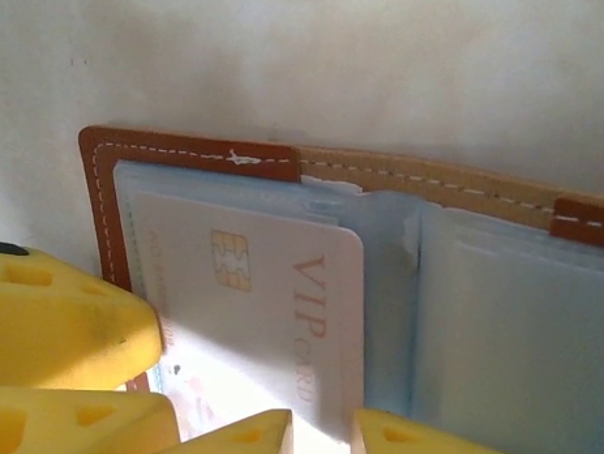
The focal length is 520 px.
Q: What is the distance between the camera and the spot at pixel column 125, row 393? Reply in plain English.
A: The distance from the camera to the spot at pixel column 125, row 393 is 8 cm.
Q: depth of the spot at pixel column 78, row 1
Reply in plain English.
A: The distance from the camera to the spot at pixel column 78, row 1 is 11 cm.
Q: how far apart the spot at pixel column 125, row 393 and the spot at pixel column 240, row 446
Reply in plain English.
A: Taking depth into account, the spot at pixel column 125, row 393 and the spot at pixel column 240, row 446 are 2 cm apart.
